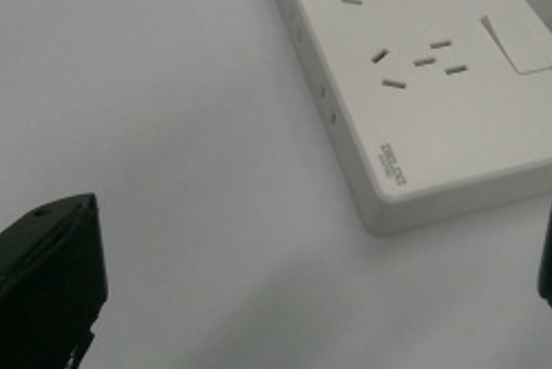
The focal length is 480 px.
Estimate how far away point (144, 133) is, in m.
0.187
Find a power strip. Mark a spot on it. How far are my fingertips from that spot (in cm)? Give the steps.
Where the fingertips would meet: at (312, 215), depth ≈ 11.4 cm
Power strip: at (471, 122), depth ≈ 15.6 cm
Forward = object depth − fingertip depth = 15.6 − 11.4 = 4.2 cm
Right of the fingertips ≈ 5.5 cm
Down from the fingertips ≈ -2.7 cm
Total distance = √(forward² + right² + down²) = √(4.2² + 5.5² + (-2.7)²) = 7.4 cm
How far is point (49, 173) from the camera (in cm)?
18.0
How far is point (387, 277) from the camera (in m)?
0.156
